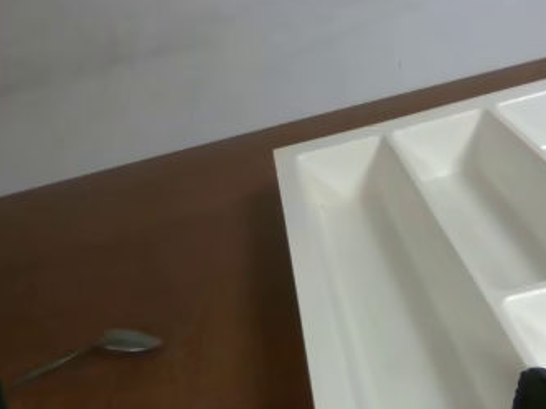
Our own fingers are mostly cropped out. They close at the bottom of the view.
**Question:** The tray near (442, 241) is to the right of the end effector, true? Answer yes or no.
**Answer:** yes

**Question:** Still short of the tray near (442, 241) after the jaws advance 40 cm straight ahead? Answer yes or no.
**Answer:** no

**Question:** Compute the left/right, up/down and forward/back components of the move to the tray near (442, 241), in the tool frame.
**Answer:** 10.4 cm to the right; 8.1 cm down; 20.2 cm forward

